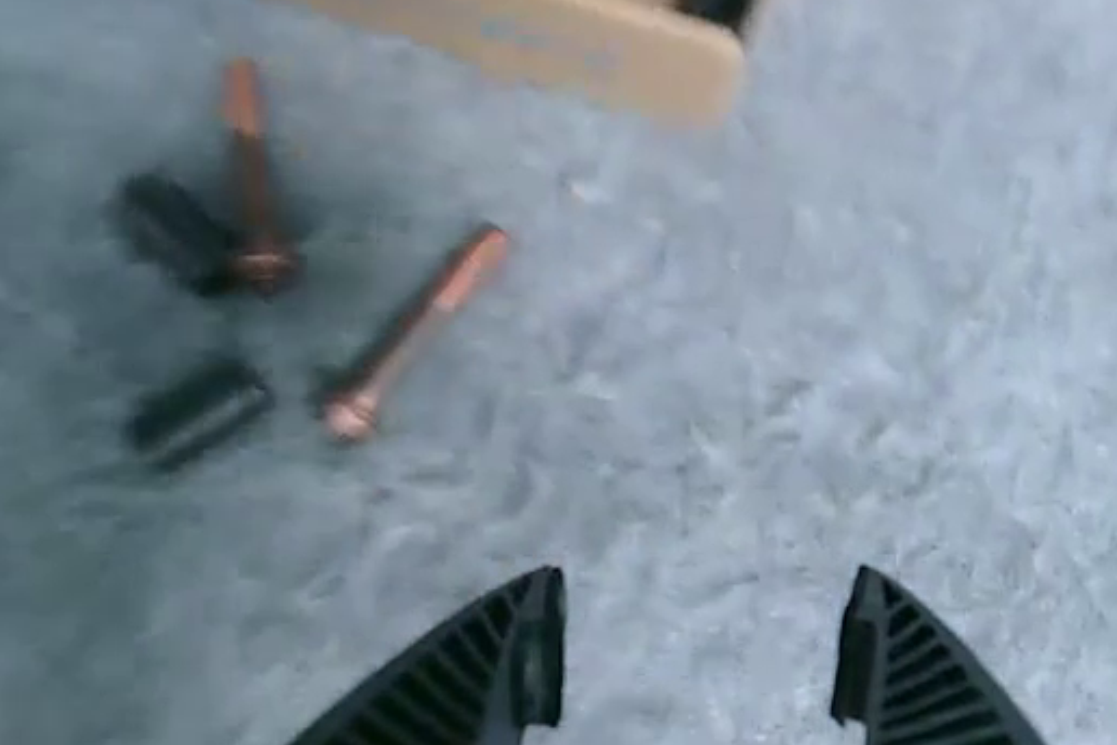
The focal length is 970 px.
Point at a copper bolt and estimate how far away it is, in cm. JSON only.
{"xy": [351, 410], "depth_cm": 26.7}
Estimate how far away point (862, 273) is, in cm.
29.7
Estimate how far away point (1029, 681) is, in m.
0.276
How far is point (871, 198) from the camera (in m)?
0.302
